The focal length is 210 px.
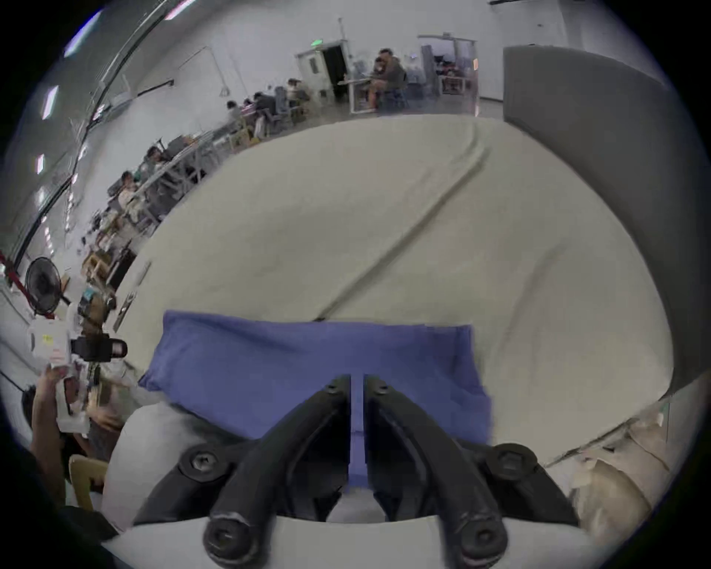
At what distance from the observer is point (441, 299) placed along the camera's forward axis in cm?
26.9

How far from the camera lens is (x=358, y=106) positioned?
3.284 m

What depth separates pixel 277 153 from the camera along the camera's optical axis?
84.6 centimetres

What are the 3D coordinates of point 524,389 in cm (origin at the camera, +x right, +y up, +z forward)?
(20.0, -12.4, 17.5)

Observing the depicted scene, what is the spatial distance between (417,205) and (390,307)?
0.234m

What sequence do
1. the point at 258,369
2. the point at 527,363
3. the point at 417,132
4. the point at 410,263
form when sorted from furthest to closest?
the point at 417,132, the point at 410,263, the point at 258,369, the point at 527,363

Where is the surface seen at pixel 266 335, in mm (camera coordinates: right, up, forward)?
(-128, -73, 280)

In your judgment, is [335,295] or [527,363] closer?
[527,363]

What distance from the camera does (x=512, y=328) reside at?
8.72 inches

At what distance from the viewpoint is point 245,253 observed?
16.53 inches

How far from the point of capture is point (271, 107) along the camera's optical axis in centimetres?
308.5

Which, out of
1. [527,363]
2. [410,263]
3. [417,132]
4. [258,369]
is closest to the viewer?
[527,363]

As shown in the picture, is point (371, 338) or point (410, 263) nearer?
point (371, 338)

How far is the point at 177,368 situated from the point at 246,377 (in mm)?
160

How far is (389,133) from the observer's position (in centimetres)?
71.7

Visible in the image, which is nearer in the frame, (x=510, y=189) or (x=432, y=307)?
(x=432, y=307)

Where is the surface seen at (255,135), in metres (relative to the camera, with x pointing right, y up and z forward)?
(-2.223, 3.336, 3.579)

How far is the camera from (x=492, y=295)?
10.03 inches

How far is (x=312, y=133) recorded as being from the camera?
960 millimetres

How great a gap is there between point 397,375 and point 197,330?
340 mm

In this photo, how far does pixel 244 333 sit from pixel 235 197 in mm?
582

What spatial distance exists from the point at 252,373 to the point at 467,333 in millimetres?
283

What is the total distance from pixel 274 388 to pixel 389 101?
4918mm
